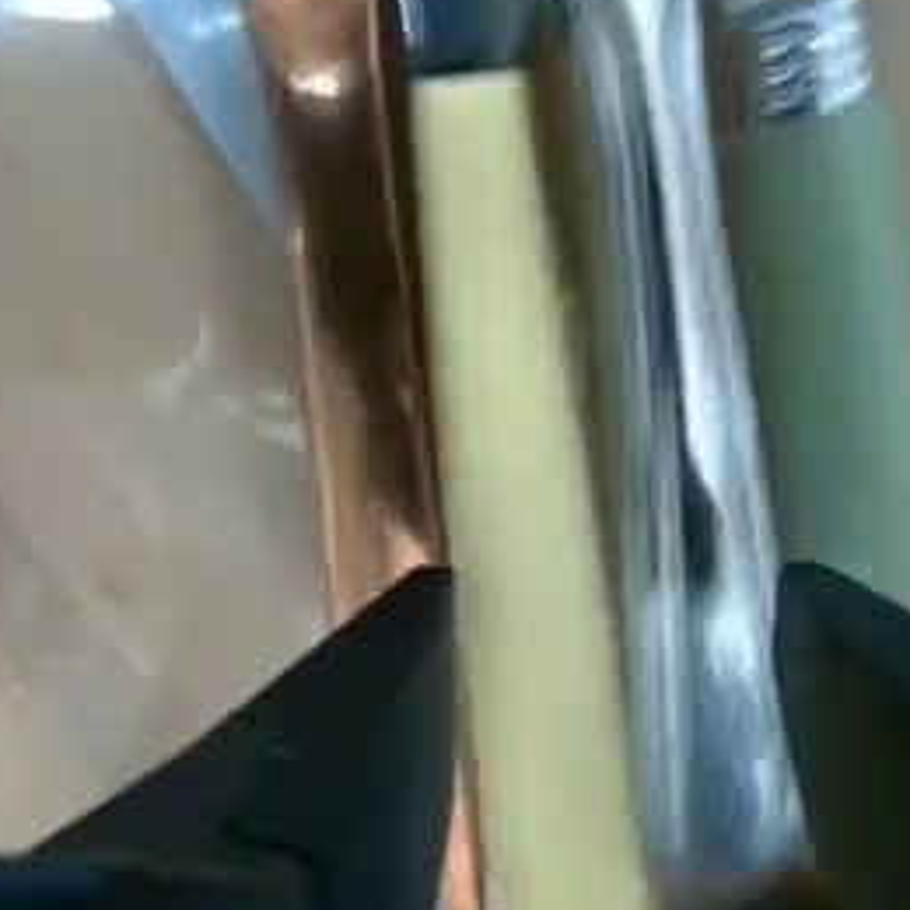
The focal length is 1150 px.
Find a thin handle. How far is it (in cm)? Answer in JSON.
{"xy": [540, 649], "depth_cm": 11.0}
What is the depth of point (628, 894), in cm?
12.0
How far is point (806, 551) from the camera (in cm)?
11.7
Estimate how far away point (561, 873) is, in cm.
11.8
